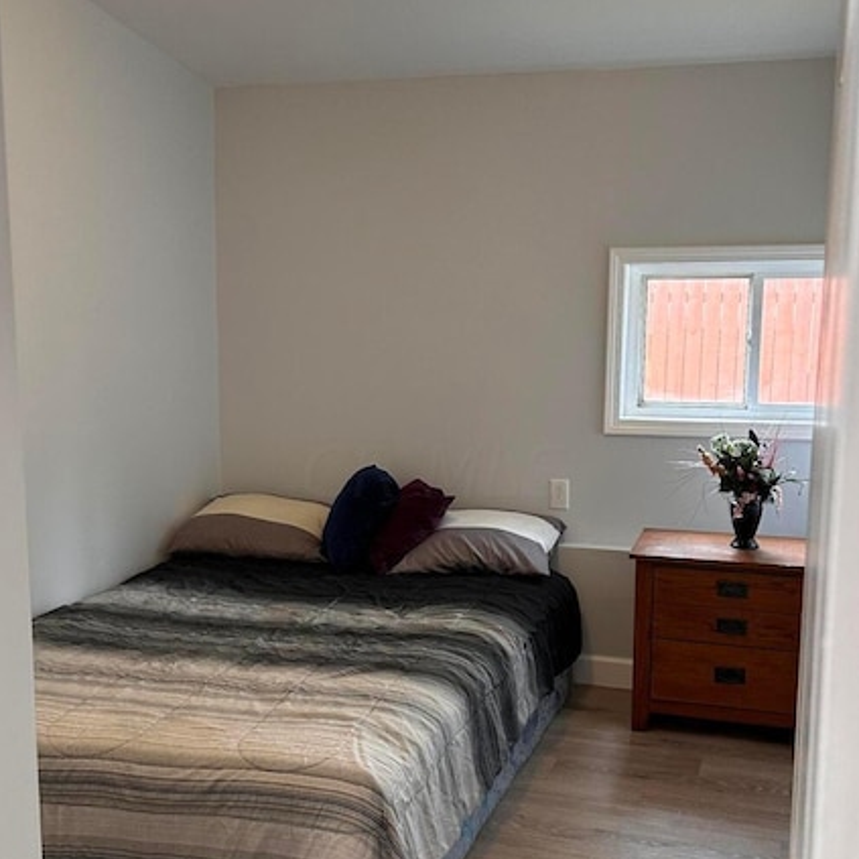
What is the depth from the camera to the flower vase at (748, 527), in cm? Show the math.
Edges: (749, 497), (749, 550)
Physical size across the line of sight ≈ 18.7 cm
Size in pixels = 550 − 497 = 53 px
Focal length ≈ 1010 px
Depth = focal length × physical size ÷ size in pixels = 1010 × 18.7 ÷ 53 = 356.4 cm
